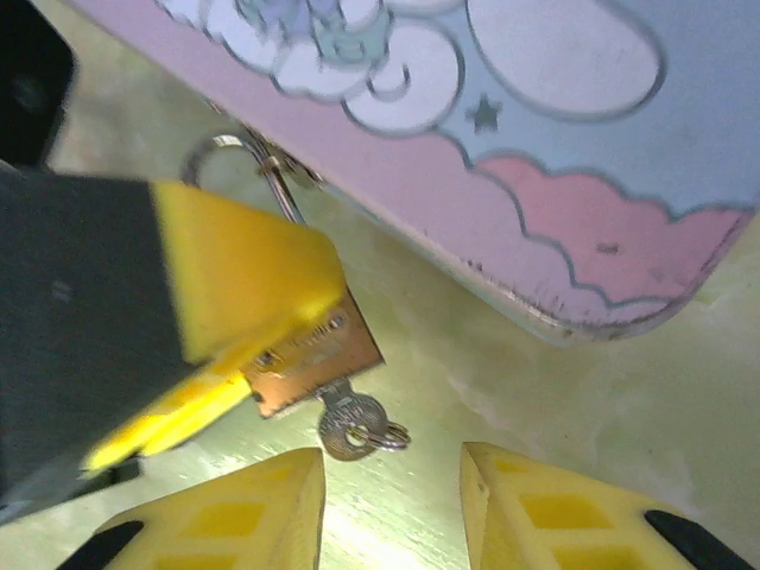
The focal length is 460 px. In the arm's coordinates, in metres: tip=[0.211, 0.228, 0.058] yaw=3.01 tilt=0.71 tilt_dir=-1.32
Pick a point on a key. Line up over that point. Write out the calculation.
Key: at (350, 424)
Where the gripper would land: (442, 439)
Offset right in the picture ≈ -0.012 m
Offset up in the picture ≈ 0.007 m
Picture right, in the arm's axes = (cos(yaw), sin(yaw)) = (cos(3.01), sin(3.01)) = (-0.991, 0.131)
Picture up, in the arm's axes = (-sin(yaw), cos(yaw)) = (-0.131, -0.991)
Move = offset right * picture right + offset up * picture up = -0.012 * (-0.991, 0.131) + 0.007 * (-0.131, -0.991) = (0.011, -0.009) m
Goal = tip + move = (0.211, 0.228) + (0.011, -0.009) = (0.222, 0.219) m
Length of the move = sqrt(0.011^2 + (-0.009)^2) = 0.014 m
Already lined up (within 0.02 m)? 0.014 < 0.02, so yes
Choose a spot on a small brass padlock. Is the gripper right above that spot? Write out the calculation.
Small brass padlock: at (320, 355)
Where the gripper would land: (442, 439)
Offset right in the picture ≈ -0.016 m
Offset up in the picture ≈ 0.023 m
Picture right, in the arm's axes = (cos(yaw), sin(yaw)) = (cos(3.01), sin(3.01)) = (-0.991, 0.131)
Picture up, in the arm's axes = (-sin(yaw), cos(yaw)) = (-0.131, -0.991)
Move = offset right * picture right + offset up * picture up = -0.016 * (-0.991, 0.131) + 0.023 * (-0.131, -0.991) = (0.013, -0.025) m
Goal = tip + move = (0.211, 0.228) + (0.013, -0.025) = (0.224, 0.203) m
Length of the move = sqrt(0.013^2 + (-0.025)^2) = 0.028 m
Lined up (within 0.02 m)? 0.028 >= 0.02, so no
